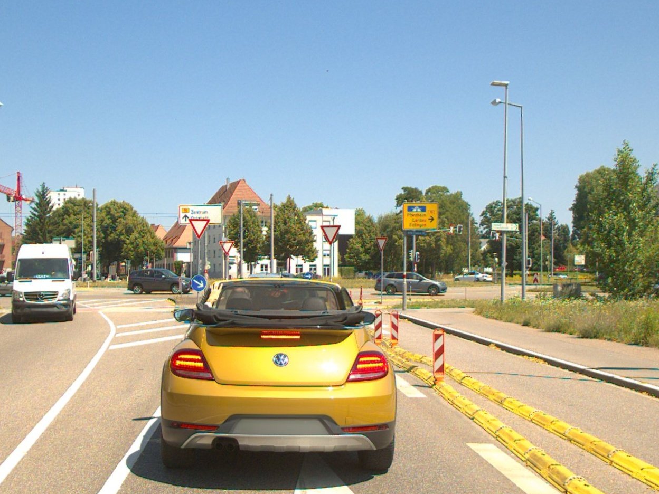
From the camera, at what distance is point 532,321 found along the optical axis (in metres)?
23.5

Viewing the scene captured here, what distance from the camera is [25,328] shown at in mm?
25159

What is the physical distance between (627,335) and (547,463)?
12.1 metres

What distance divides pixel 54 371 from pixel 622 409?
8343mm

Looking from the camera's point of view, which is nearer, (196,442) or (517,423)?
(196,442)

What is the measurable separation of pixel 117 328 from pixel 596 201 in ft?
68.7

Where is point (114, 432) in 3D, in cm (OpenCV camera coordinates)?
(-208, 171, 811)

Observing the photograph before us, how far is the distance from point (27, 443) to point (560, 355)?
10.6m

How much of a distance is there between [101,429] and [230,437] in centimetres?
299

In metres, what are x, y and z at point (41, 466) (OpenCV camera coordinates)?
(-2.28, 1.66, 6.61)

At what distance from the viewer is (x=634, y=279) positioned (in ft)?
112

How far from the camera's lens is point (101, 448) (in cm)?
725

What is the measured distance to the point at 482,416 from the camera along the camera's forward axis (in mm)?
8958

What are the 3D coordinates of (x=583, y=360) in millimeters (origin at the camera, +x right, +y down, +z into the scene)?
(4307, 1847, 14703)

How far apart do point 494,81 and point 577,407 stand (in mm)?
23422

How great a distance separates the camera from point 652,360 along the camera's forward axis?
1452cm

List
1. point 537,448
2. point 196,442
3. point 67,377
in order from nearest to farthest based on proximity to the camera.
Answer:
point 196,442 → point 537,448 → point 67,377

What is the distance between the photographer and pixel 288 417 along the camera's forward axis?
226 inches

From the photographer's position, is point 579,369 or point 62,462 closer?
point 62,462

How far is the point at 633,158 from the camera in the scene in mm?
34661

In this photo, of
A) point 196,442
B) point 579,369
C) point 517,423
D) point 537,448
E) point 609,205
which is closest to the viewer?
point 196,442

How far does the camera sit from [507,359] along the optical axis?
15926mm
